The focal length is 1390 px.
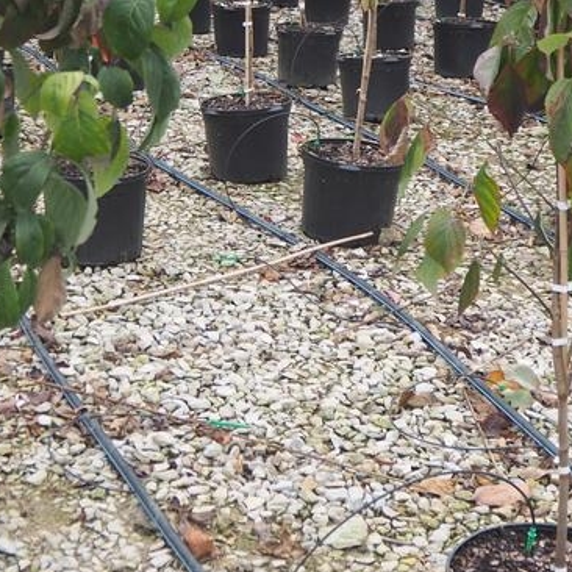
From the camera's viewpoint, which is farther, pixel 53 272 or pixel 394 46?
pixel 394 46

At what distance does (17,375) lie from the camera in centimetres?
362

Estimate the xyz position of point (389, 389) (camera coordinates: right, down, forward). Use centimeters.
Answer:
(27, 27, 367)

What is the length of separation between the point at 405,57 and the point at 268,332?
2.60 meters

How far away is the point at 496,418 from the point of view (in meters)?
3.51

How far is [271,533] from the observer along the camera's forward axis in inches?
117

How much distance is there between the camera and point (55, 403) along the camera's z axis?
348 centimetres

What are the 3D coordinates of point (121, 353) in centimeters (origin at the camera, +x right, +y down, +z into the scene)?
(-45, 18, 379)

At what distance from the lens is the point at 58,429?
3.36 meters

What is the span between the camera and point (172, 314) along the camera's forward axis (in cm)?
409

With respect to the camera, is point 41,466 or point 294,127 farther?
point 294,127

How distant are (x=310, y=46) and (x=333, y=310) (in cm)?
282

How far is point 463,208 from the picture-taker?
5213 mm

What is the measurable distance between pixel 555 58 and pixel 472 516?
50.9 inches

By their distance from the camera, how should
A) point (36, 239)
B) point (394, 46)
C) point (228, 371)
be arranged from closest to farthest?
point (36, 239), point (228, 371), point (394, 46)

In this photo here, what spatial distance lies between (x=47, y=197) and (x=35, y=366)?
79.1 inches

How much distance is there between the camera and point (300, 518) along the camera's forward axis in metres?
3.04

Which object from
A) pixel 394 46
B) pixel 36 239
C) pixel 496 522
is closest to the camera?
pixel 36 239

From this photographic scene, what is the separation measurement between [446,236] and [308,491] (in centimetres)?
114

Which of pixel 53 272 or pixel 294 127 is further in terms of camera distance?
pixel 294 127

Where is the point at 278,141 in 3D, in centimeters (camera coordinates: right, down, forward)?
(-3, -56, 539)

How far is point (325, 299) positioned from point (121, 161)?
249cm

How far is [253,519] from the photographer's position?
3.03 m
